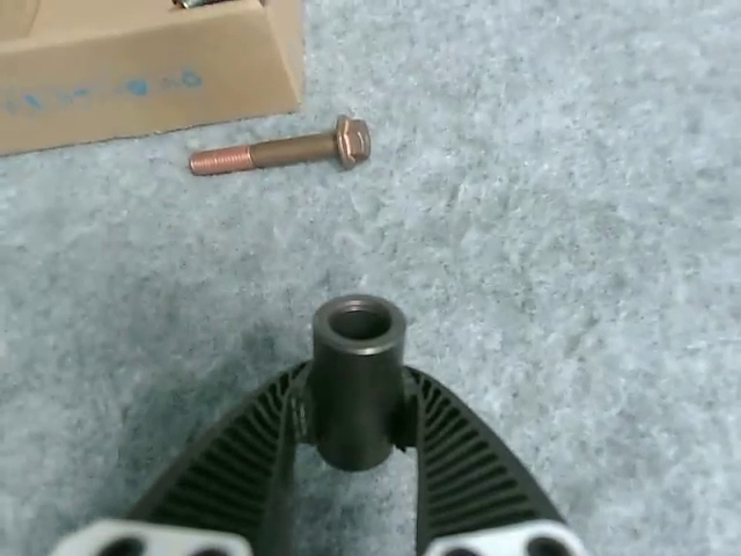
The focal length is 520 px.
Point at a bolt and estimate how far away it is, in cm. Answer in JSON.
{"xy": [281, 151], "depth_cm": 21.0}
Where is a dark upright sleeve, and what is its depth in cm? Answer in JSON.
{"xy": [358, 377], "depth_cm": 10.7}
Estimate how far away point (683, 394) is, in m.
0.15
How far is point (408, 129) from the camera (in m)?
0.21
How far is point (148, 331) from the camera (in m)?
0.19
